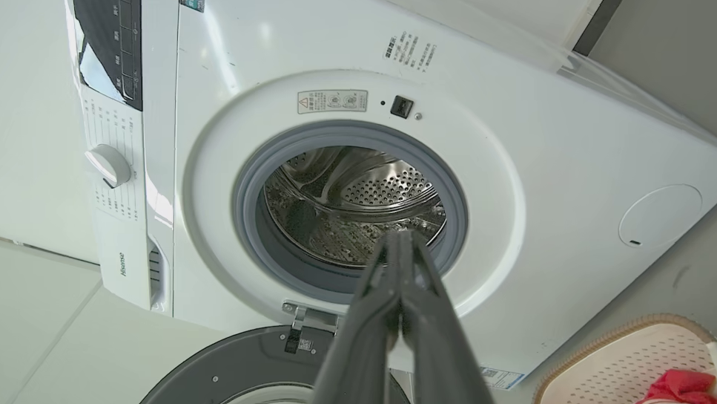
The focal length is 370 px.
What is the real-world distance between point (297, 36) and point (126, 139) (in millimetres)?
269

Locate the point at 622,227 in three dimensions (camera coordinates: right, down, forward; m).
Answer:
(0.383, 0.036, 0.491)

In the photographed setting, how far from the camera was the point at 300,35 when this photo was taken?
1.287ft

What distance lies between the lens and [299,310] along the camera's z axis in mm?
672

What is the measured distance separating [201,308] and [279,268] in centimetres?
17.4

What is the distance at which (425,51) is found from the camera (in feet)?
1.269

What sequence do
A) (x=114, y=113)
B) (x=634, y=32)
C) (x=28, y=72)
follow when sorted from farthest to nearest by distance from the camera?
(x=28, y=72), (x=634, y=32), (x=114, y=113)

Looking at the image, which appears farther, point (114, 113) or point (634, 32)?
point (634, 32)

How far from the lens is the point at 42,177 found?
4.331 ft

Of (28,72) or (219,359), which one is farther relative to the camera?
(28,72)

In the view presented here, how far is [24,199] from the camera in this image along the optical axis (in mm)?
1384

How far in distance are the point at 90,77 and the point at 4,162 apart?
1.195 meters

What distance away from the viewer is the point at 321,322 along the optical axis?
672mm

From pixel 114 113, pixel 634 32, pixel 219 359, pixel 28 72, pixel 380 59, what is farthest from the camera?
pixel 28 72

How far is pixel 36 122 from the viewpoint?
1194 millimetres

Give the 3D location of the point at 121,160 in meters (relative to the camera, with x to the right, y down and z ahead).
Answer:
(-0.312, -0.054, 0.512)

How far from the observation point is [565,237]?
50.9 cm

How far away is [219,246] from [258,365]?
20.3 centimetres

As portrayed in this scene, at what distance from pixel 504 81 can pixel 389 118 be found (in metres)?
0.139

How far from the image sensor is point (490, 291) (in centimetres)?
58.9

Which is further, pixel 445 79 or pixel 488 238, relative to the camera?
pixel 488 238

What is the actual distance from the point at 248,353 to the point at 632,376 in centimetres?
58.8

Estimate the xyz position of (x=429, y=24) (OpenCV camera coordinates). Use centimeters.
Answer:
(7.2, -17.8, 37.2)
